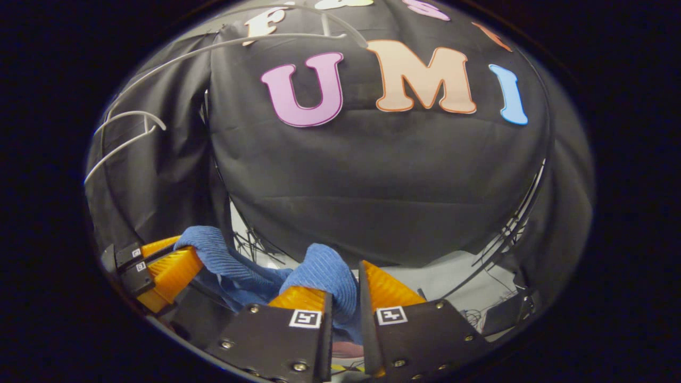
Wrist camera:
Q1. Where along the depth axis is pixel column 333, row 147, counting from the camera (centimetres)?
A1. 55.1

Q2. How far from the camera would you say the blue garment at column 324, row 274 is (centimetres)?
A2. 11.1

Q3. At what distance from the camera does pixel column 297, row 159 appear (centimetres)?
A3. 60.1

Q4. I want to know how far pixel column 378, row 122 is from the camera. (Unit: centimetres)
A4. 47.2

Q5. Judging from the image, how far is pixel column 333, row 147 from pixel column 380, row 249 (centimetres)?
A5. 61.1

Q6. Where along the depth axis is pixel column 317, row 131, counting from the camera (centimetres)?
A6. 53.0

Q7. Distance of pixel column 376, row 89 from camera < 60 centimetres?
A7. yes

